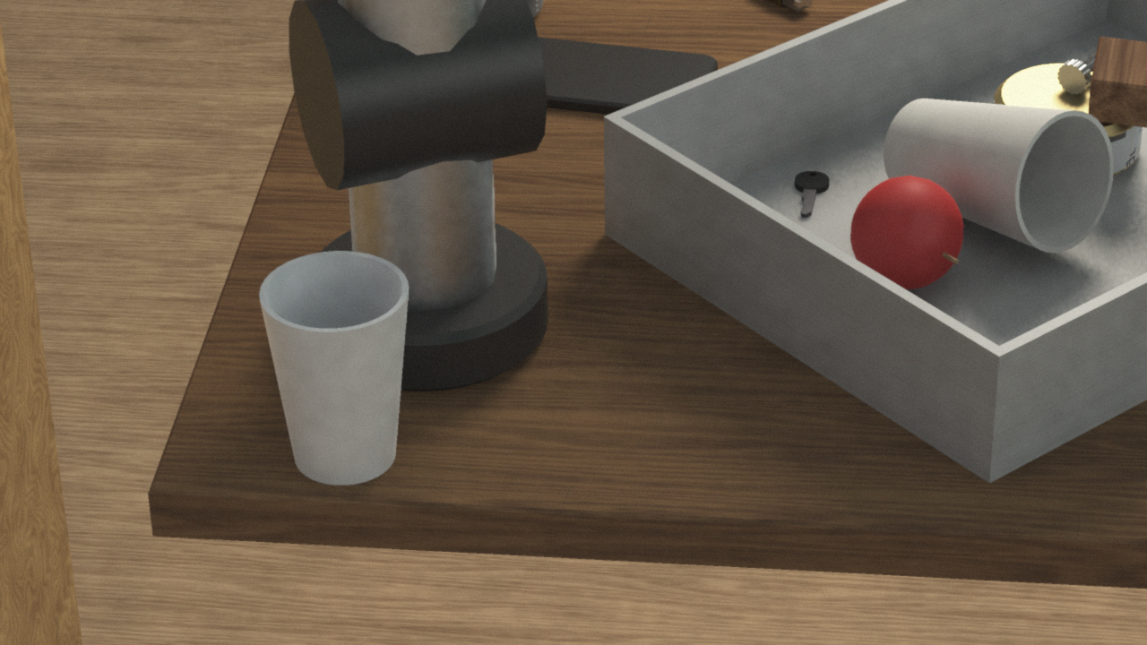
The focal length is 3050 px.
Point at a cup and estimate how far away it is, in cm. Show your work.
Pixel: (994, 162)
Edge pixels: (885, 166), (1111, 185)
Span in the image = sqrt((1111 - 885)^2 + (185 - 166)^2) = 227 px
Physical span ≈ 12.5 cm
Depth = focal length * physical span / span in the image = 3050 * 12.5 / 227 = 168.0 cm
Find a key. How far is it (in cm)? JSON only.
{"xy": [810, 189], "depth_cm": 171.6}
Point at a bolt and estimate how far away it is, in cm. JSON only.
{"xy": [1076, 74], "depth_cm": 172.9}
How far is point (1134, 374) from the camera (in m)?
1.533
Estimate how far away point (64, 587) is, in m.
2.303
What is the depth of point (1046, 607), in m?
2.516
